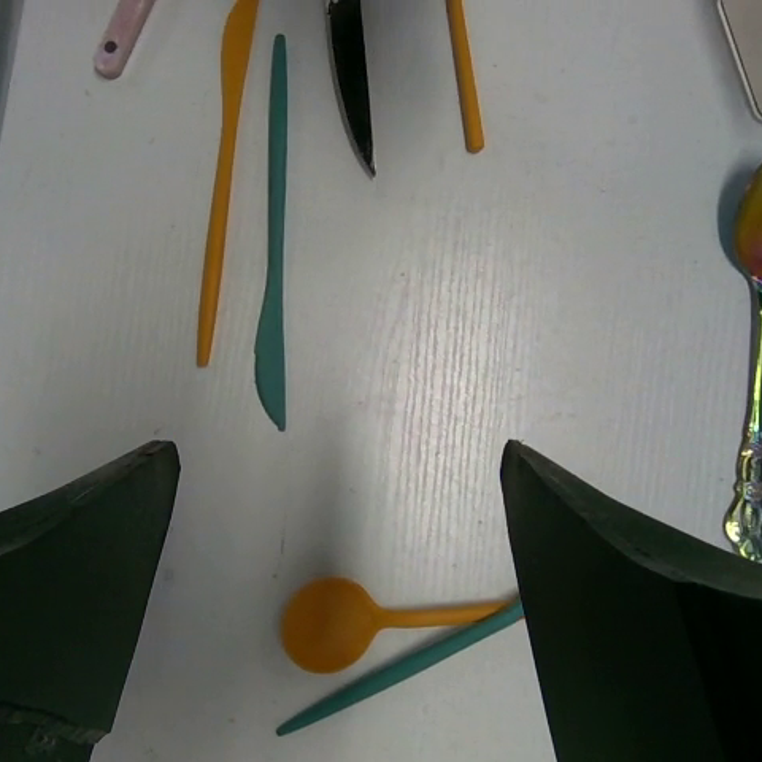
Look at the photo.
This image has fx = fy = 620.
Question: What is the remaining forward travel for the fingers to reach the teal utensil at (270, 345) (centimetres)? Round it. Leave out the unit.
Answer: 12

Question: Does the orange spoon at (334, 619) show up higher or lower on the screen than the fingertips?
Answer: Lower.

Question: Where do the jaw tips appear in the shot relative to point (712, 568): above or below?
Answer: Above.

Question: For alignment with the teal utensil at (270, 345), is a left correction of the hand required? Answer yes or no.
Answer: Yes.

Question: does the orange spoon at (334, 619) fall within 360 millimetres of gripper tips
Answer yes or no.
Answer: Yes.

